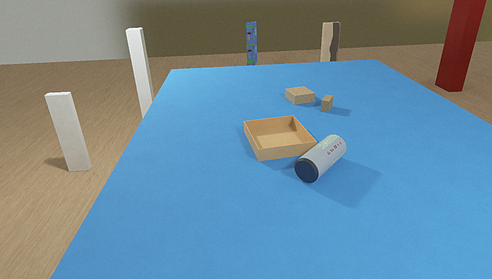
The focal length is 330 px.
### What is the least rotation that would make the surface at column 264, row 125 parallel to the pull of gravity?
about 0 degrees

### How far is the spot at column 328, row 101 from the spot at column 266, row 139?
about 25.2 centimetres

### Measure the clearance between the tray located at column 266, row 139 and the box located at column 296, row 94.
about 15.4 centimetres

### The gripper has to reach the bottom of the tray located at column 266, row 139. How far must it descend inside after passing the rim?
about 2.8 centimetres

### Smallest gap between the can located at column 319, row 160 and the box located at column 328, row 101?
about 24.2 centimetres

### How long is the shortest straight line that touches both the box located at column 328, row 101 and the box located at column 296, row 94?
about 4.2 centimetres

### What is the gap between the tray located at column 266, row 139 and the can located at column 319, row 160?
about 1.2 centimetres

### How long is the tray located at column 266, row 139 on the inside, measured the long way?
about 15.5 centimetres

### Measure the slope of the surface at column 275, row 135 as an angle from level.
about 0 degrees

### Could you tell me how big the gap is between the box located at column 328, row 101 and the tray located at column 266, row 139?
about 13.1 centimetres

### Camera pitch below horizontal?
about 27 degrees

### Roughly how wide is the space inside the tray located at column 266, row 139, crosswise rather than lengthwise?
about 13.1 centimetres

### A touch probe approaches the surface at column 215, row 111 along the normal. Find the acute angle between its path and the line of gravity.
about 0 degrees

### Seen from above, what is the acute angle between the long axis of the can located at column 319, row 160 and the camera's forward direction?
about 40 degrees

